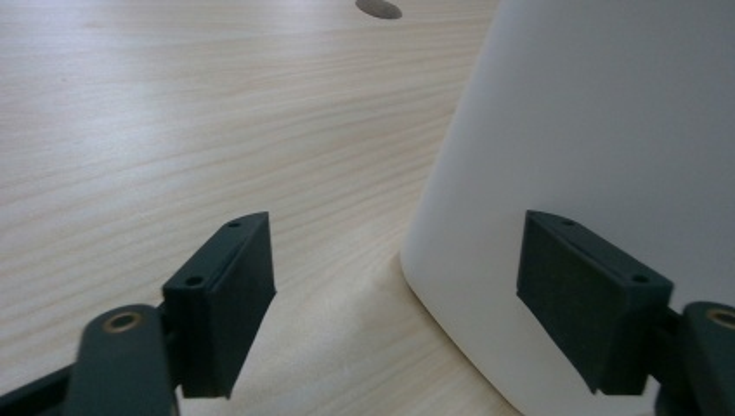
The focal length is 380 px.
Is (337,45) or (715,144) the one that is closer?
(715,144)

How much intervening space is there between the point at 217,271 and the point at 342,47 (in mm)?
280

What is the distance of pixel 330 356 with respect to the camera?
146 mm

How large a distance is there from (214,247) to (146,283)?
0.090m

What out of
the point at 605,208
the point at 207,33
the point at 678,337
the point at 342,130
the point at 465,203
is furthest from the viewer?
the point at 207,33

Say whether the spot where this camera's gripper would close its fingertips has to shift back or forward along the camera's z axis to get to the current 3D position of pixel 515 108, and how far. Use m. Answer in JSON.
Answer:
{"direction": "back", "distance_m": 0.022}

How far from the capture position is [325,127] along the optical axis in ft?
0.777

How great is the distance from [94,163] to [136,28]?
139 millimetres

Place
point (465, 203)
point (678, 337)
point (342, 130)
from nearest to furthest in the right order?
point (678, 337) → point (465, 203) → point (342, 130)

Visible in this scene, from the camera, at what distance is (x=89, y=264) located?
14.7cm

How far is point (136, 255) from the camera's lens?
0.505ft

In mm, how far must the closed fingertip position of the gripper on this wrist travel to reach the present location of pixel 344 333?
63

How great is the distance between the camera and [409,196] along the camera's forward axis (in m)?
0.213

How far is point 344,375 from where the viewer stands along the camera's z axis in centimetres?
14.2

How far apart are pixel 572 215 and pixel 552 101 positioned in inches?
1.10

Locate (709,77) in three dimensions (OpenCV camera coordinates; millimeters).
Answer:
(61, -23, 67)

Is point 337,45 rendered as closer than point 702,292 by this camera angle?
No

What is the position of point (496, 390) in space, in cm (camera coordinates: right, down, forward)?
(5.3, 7.5, 15.2)

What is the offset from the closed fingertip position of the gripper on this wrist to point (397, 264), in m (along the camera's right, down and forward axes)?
(0.005, 0.021, 0.068)

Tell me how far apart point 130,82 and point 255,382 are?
0.636ft

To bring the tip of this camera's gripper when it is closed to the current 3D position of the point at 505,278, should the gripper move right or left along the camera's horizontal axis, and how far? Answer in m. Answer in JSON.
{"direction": "right", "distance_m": 0.032}

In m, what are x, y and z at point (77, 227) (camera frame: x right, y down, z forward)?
(-0.121, 0.009, 0.156)

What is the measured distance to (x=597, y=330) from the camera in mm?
71

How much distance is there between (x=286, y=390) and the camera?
0.134 meters

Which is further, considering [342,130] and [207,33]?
[207,33]

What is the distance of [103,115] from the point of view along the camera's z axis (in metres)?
0.202

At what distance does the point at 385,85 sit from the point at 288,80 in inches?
2.89
